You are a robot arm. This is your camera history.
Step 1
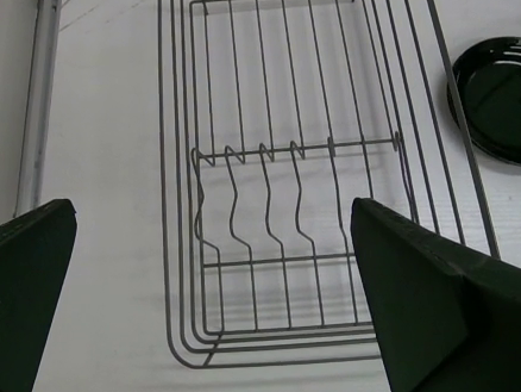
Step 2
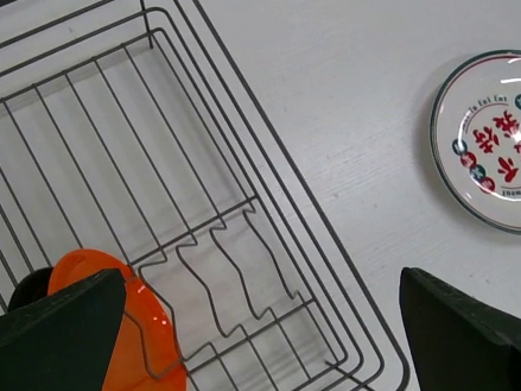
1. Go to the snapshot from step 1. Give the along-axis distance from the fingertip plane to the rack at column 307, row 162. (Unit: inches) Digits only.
8.7
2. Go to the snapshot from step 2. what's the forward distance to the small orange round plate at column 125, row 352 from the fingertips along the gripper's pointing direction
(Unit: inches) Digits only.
2.4
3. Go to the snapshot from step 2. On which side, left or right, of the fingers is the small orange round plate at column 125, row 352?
left
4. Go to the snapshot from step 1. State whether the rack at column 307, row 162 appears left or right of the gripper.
right
